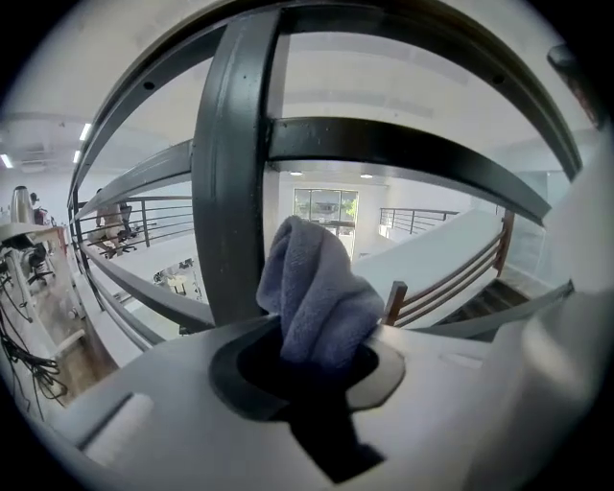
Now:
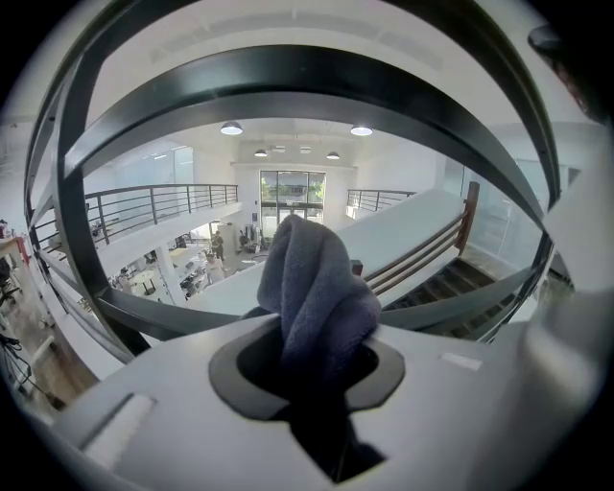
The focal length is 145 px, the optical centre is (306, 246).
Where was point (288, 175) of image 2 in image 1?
[320, 193]
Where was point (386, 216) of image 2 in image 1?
[430, 237]
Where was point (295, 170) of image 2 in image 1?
[328, 188]
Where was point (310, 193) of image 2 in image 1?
[341, 211]
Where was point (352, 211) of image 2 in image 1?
[385, 230]
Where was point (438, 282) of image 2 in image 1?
[478, 304]
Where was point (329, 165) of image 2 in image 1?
[362, 183]
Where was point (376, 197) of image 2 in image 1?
[411, 216]
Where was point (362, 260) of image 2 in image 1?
[406, 282]
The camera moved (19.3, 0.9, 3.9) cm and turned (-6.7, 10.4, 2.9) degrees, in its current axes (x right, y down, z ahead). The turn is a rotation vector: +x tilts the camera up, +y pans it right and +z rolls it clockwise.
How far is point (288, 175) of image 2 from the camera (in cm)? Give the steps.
Match in image 1: (320, 193)
Lens distortion: small
Corrected for the turn = (320, 193) rotated by (6.7, -10.4, -2.9) degrees = (290, 173)
Disparity in x = 290 - 288 = 2 px, too small to triangulate
Estimated depth ~ 595.7 cm
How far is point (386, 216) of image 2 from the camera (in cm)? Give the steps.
Match in image 1: (430, 237)
Lens distortion: too large to triangulate
Estimated depth ~ 134.2 cm
